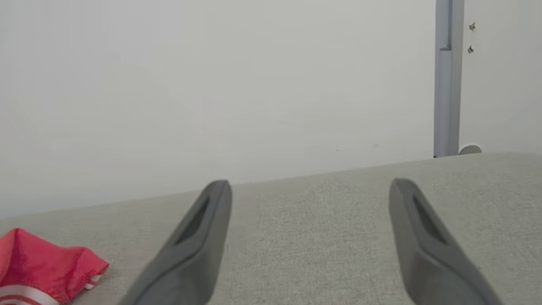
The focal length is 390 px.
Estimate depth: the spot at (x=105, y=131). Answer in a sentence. Relative to the camera, the spot at (x=105, y=131) sits at a depth of 0.641 metres.
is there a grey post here yes
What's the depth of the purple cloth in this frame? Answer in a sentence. I can't find the purple cloth in this picture.
